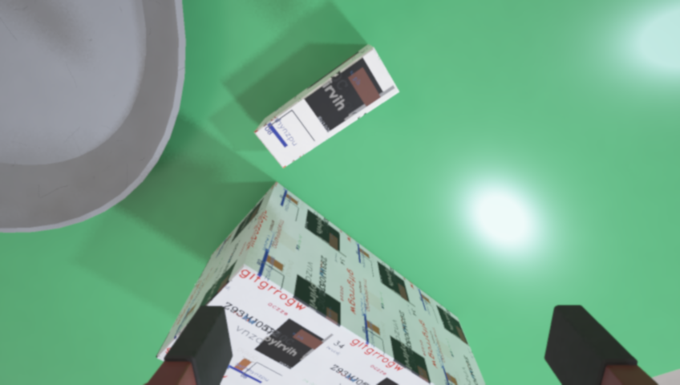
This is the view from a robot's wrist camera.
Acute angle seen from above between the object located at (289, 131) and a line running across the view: 34°
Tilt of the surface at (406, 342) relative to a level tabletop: 90°
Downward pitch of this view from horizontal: 63°
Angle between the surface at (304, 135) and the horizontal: 0°
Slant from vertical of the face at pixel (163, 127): 39°
